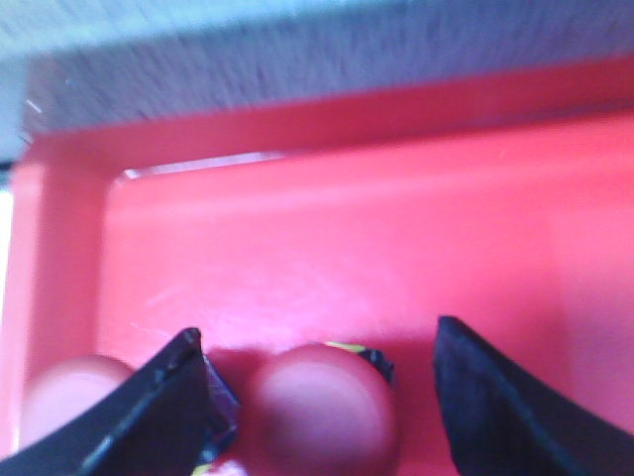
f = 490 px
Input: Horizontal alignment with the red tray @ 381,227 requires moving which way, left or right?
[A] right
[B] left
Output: A
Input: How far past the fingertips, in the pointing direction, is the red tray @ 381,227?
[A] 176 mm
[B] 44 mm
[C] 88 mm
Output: C
